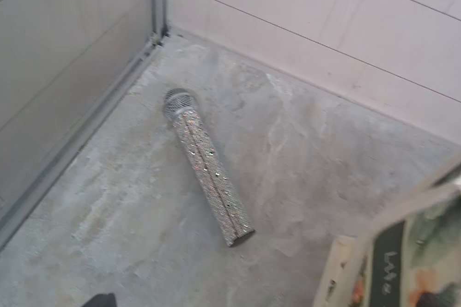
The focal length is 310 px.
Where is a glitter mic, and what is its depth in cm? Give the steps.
Location: (179, 107)
Endpoints: (171, 89), (243, 239)
Apparent size = √((243 − 171)² + (239 − 89)²) = 166 px
Actual size ≈ 21.3 cm
Distance from the camera = focal length × actual size ÷ apparent size = 310 × 21.3 ÷ 166 = 39.8 cm
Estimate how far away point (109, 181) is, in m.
0.388
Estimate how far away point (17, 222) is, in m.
0.344
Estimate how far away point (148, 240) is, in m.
0.360
